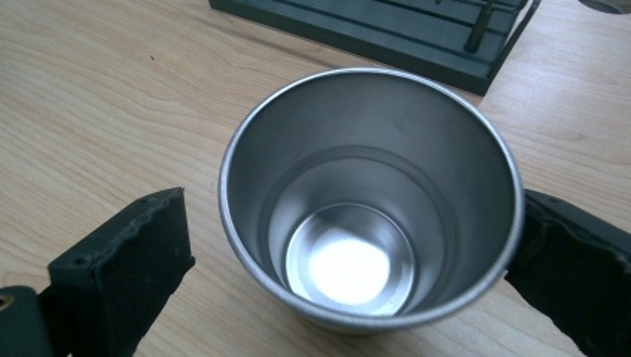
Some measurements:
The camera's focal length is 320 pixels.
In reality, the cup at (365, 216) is seven centimetres wide.
